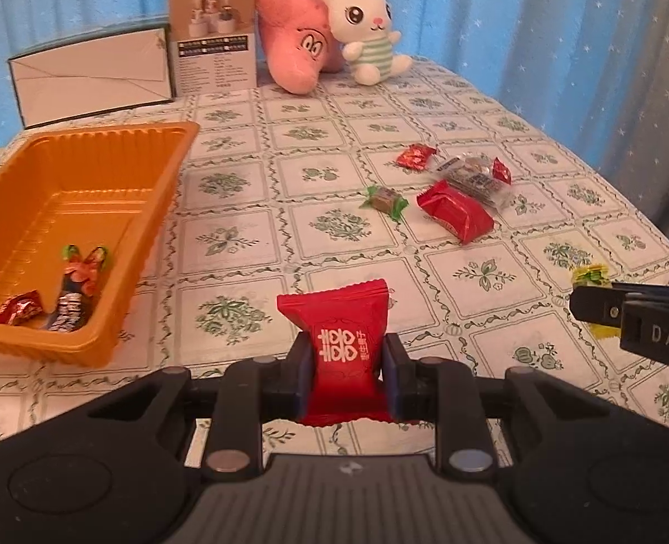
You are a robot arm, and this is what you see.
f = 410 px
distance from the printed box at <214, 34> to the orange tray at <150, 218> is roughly 16.4 in
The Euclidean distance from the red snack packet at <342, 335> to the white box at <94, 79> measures 23.4 in.
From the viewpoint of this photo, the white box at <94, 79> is 19.7 in away.
